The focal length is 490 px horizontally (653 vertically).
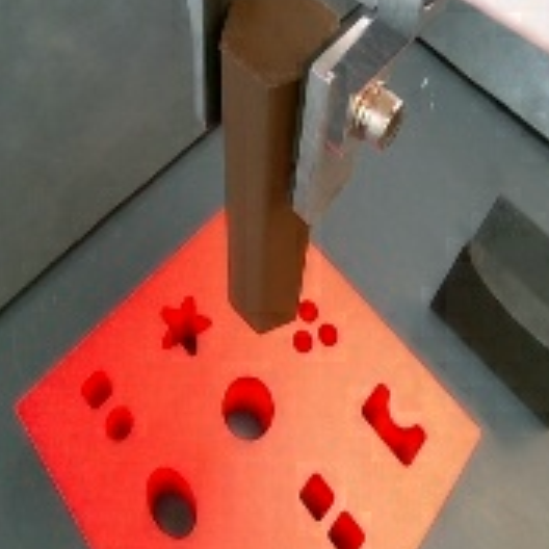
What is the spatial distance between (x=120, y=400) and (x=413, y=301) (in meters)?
0.264

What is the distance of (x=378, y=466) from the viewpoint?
0.335 meters

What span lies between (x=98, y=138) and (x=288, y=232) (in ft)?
1.038

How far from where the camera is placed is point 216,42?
0.136 m

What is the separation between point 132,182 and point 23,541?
238mm

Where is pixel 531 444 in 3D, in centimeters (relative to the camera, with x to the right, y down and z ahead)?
(20.5, 10.1, 41.0)

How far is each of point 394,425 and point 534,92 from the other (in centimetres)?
35.8

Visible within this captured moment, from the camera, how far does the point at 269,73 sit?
12.2cm

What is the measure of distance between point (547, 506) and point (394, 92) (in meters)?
0.343

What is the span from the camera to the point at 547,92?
534 mm

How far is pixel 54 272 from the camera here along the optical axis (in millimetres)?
415

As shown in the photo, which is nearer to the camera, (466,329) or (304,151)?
(304,151)

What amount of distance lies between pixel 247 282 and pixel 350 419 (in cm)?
19.1

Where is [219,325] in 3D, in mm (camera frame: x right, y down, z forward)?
(-41, 28, 361)

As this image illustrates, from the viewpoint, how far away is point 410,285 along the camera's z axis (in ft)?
1.498

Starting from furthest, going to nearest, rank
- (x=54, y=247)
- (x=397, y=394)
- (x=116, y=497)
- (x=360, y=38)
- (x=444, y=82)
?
1. (x=444, y=82)
2. (x=54, y=247)
3. (x=397, y=394)
4. (x=116, y=497)
5. (x=360, y=38)

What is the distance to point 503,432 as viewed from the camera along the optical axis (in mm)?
411

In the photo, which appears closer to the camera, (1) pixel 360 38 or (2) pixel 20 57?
(1) pixel 360 38

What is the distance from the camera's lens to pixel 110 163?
1.419 feet

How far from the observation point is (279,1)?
0.135 m

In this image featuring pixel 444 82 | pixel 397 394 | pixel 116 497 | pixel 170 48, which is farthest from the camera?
pixel 444 82

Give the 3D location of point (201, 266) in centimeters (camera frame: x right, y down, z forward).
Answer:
(-5.8, -0.5, 38.0)

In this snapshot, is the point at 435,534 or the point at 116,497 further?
the point at 435,534
